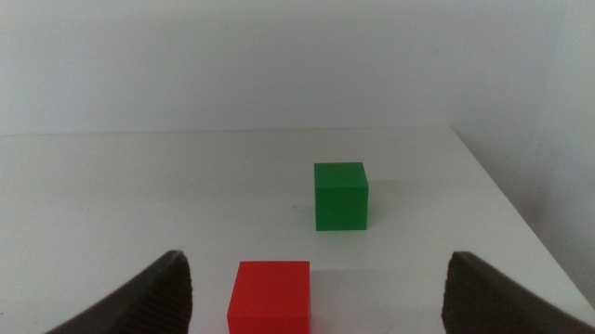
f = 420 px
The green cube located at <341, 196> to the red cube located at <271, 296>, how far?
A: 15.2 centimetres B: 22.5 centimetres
A
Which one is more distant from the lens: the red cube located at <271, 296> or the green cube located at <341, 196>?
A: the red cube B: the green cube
B
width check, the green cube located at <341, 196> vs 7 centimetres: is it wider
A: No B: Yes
A
